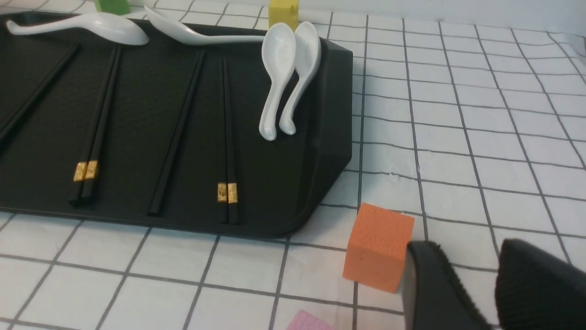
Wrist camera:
**What is the direct line distance between the spot at pixel <441, 128> and the orange cube at <377, 245>, in m? Just the number.**
0.198

**The spot at pixel <475, 172> or the orange cube at <377, 245>, farther from camera?**
spot at pixel <475, 172>

**How far is the spot at pixel <143, 112> from the spot at pixel <533, 201>, in m? Just the number.**
0.344

**Between the spot at pixel <533, 201> and the spot at pixel <300, 71>, what's closest to the camera?**
spot at pixel <533, 201>

**How far does the camera sit from the spot at pixel <26, 123>, in m? Just the number.**
0.374

**Could you estimate how far the spot at pixel <355, 185> is from the camera, in m? Just the number.**
0.334

**What's the 3D distance the spot at pixel <475, 172> to the spot at pixel <300, 71>, in m? Just the number.**
0.189

**depth of the spot at pixel <441, 128>
(in m) Just the number.**
0.397

